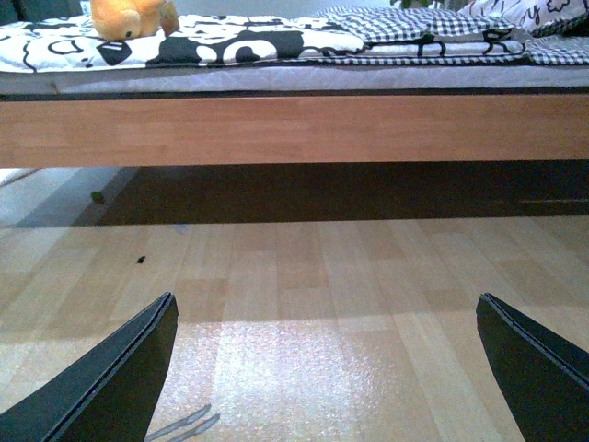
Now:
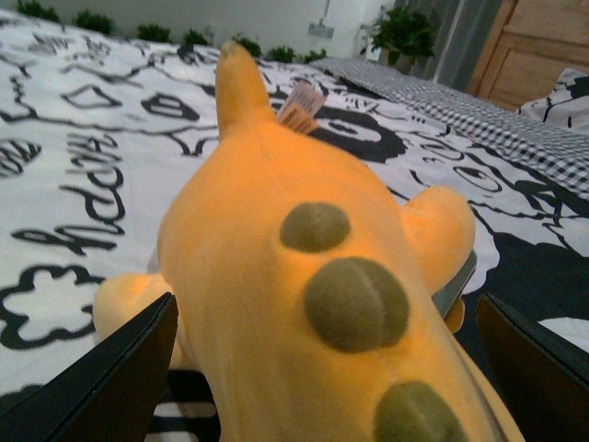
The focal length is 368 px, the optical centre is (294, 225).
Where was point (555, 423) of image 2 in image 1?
on the gripper
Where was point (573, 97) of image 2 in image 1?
out of view
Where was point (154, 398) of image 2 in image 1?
on the gripper
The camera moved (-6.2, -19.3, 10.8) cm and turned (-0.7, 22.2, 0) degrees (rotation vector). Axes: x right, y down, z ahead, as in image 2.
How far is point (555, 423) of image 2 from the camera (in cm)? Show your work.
Match in image 1: it moves with the camera, so can't triangulate
Depth ~ 7.6 cm
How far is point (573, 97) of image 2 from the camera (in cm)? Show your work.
Match in image 1: out of view, so can't triangulate
Depth ~ 127.9 cm
